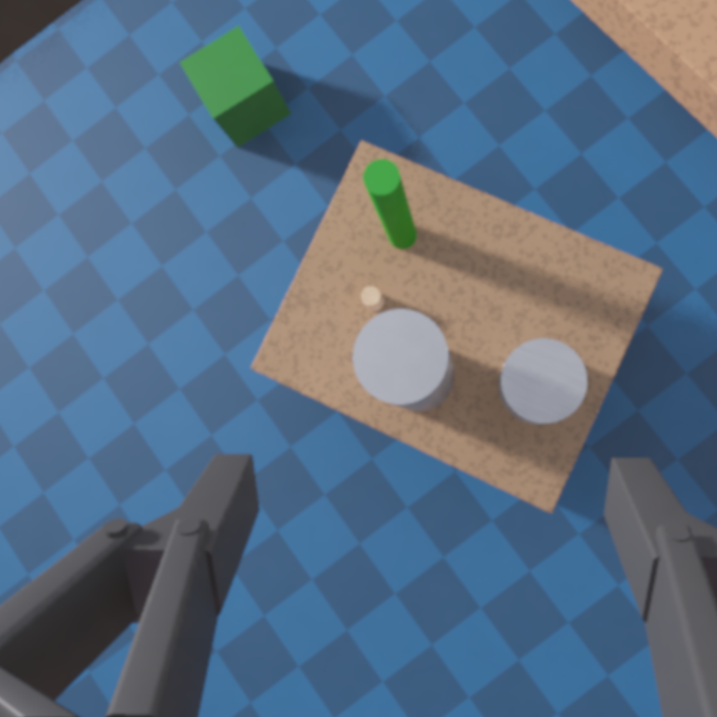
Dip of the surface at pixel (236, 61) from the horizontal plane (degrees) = 0
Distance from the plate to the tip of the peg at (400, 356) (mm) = 66
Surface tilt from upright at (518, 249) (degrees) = 90
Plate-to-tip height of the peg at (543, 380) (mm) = 28
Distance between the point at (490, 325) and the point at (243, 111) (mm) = 175
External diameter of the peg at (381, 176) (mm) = 11
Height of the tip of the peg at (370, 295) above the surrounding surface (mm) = 11
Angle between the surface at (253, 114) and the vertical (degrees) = 0
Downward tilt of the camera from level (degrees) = 78
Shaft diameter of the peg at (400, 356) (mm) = 28
